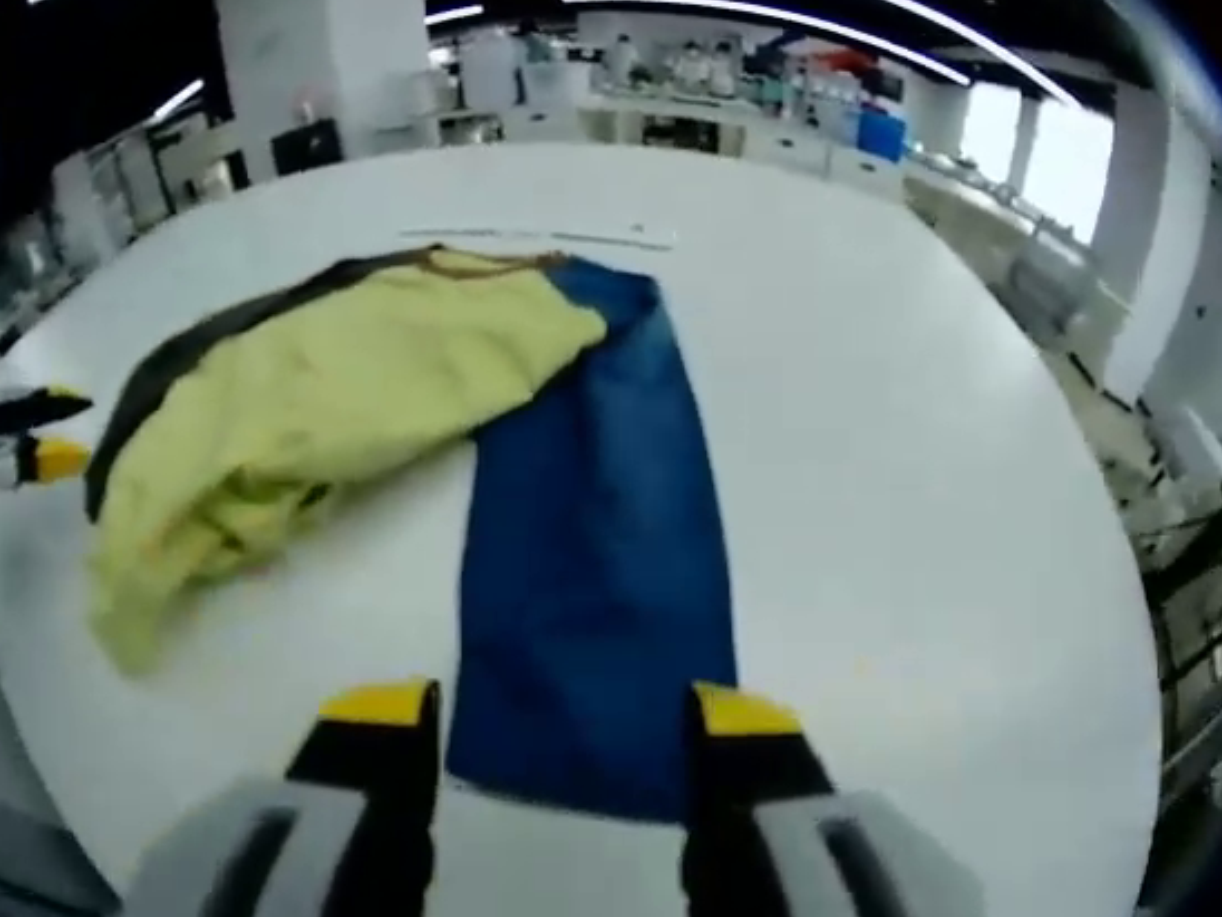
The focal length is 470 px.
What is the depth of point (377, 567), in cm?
17.3
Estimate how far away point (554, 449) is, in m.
0.215
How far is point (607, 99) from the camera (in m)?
1.870
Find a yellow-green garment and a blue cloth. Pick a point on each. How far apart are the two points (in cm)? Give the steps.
Yellow-green garment: at (313, 404), depth ≈ 23.4 cm
Blue cloth: at (594, 594), depth ≈ 16.3 cm
Gap in the image plane ≈ 16.6 cm
Depth gap = 23.4 - 16.3 = 7.1 cm
Total distance = √(gap in the image plane² + depth gap²) = √(16.6² + 7.1²) = 18.1 cm
